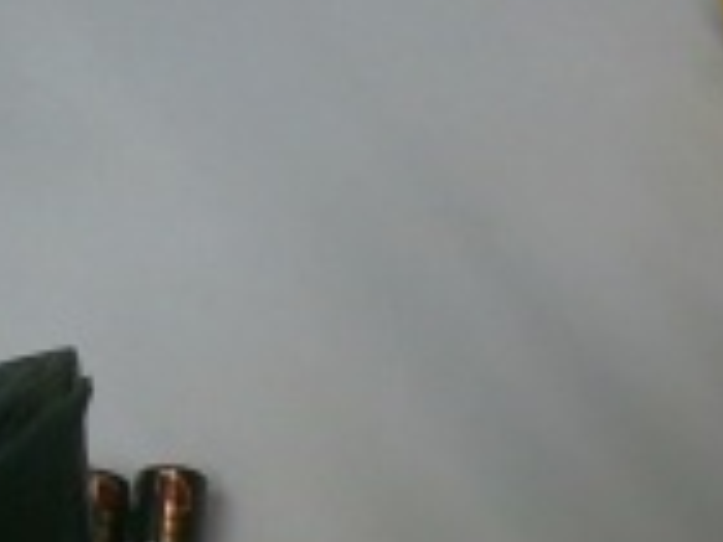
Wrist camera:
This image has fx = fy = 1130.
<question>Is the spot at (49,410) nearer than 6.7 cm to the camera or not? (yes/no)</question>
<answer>no</answer>
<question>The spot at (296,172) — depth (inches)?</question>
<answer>11 in</answer>
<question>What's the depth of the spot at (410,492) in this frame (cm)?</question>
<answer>23 cm</answer>
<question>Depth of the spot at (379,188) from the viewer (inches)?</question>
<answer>11 in</answer>
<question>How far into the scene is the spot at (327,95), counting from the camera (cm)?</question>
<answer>29 cm</answer>
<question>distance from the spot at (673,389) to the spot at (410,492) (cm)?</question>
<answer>6 cm</answer>
